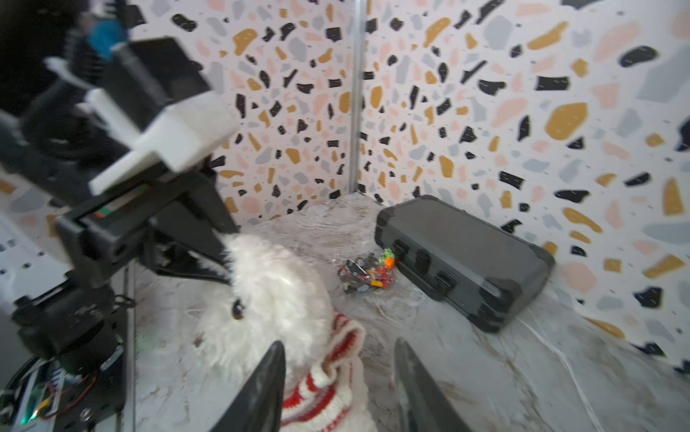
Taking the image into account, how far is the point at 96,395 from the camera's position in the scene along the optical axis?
34.5cm

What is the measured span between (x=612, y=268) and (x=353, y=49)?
0.83 m

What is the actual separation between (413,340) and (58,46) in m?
0.51

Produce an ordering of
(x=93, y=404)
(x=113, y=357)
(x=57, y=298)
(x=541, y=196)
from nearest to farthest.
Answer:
(x=57, y=298) → (x=93, y=404) → (x=113, y=357) → (x=541, y=196)

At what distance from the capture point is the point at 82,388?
0.35 m

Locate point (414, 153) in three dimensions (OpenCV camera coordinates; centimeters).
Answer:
(23.0, -16.8, 74.1)

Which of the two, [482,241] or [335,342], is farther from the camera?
[482,241]

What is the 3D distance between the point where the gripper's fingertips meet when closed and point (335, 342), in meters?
0.10

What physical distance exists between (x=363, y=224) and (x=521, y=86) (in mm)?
483

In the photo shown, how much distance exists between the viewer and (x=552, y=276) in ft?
1.75

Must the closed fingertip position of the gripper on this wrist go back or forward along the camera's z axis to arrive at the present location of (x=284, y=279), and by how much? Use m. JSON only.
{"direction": "forward", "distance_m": 0.056}

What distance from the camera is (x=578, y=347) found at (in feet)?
1.40

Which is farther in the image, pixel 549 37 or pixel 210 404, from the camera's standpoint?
pixel 549 37

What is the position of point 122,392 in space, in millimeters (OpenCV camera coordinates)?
(-312, 241, 349)

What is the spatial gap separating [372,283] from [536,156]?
0.42 meters

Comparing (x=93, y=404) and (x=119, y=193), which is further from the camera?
(x=93, y=404)

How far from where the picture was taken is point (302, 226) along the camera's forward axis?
738 millimetres

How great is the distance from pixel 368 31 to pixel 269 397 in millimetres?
909

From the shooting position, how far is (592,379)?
38.4cm

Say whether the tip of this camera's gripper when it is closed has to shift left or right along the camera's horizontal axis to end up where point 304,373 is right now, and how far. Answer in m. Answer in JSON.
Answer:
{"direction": "left", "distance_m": 0.023}

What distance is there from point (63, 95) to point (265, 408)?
0.636 ft

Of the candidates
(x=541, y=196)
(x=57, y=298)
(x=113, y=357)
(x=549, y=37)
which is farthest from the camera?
(x=541, y=196)

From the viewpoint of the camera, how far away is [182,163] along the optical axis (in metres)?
0.12

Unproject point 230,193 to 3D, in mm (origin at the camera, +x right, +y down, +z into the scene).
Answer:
(-328, -54, 735)

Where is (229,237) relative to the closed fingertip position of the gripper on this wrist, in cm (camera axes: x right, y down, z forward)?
(-7.6, -3.5, 7.6)

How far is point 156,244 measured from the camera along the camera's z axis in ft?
0.51

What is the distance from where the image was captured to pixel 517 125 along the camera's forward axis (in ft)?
1.71
